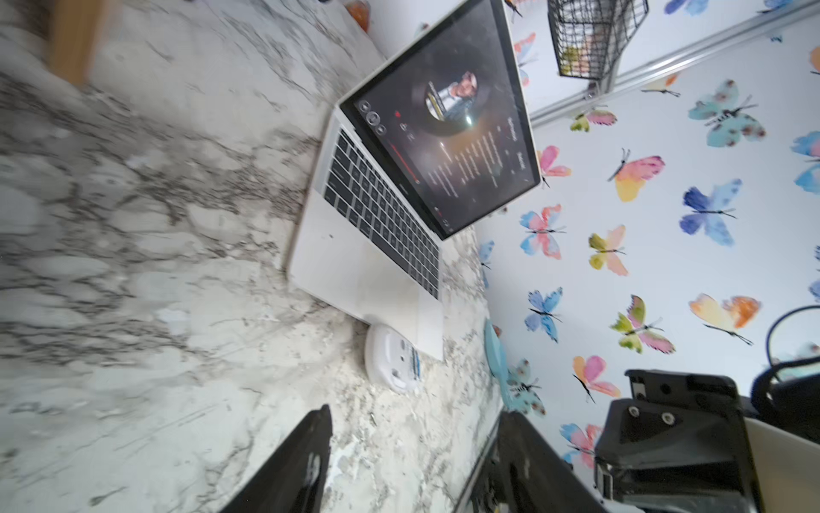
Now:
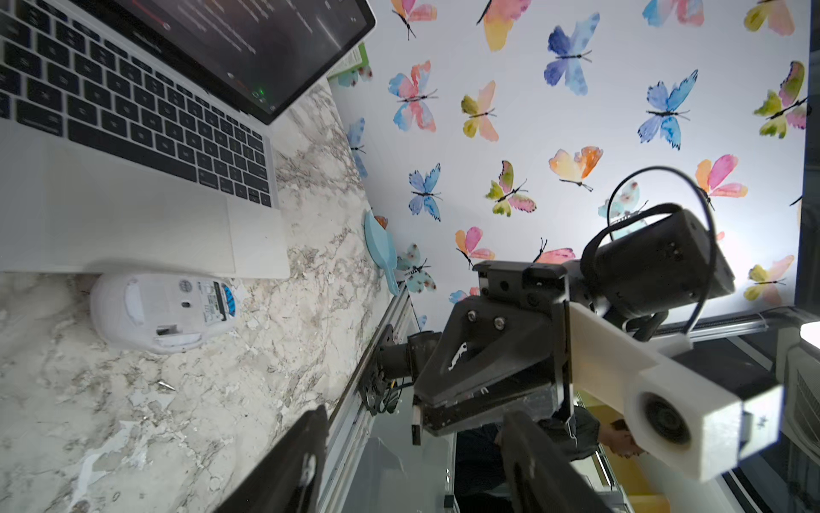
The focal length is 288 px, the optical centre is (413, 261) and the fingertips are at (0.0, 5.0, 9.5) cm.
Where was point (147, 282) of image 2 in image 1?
[391, 335]
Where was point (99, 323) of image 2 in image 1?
[371, 354]
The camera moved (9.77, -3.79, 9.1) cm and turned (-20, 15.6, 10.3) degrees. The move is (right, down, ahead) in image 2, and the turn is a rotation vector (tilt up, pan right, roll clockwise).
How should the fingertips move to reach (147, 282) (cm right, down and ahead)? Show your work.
Same point in image 1: (391, 335)
Lens distortion: small
With the camera's turn undone = (391, 335) rotated by (20, -15.6, -10.3) degrees = (315, 244)
Parallax in x = 315 - 147 = 168 px
Pixels from centre = 315 - 413 = -98 px
Depth = (focal length * move right - pixels from centre * move ahead) / parallax = (288 * 9.77 - (-98) * 9.1) / 168 = (2813.76 - (-891.8)) / 168 = 3705.56 / 168 = 22.1 cm
Right of the camera ≈ -20.6 cm
Down from the camera ≈ 1.5 cm
Offset = (right, down, depth) - fingertips = (-20.6, 1.5, 22.1) - (0.0, 5.0, 9.5) = (-20.6, -3.5, 12.6) cm
Between the fingers? no
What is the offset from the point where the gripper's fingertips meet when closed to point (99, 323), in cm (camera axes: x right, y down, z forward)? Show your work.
Same point in image 1: (371, 354)
Lens distortion: small
With the camera's turn undone = (371, 354) rotated by (20, -15.6, -10.3) degrees = (299, 266)
Parallax in x = 299 - 99 = 200 px
Pixels from centre = 299 - 413 = -114 px
Depth = (focal length * move right - pixels from centre * move ahead) / parallax = (288 * 9.77 - (-114) * 9.1) / 200 = (2813.76 - (-1037.4)) / 200 = 3851.16 / 200 = 19.3 cm
Right of the camera ≈ -21.2 cm
Down from the camera ≈ 3.9 cm
Offset = (right, down, depth) - fingertips = (-21.2, 3.9, 19.3) - (0.0, 5.0, 9.5) = (-21.2, -1.1, 9.8) cm
Between the fingers? no
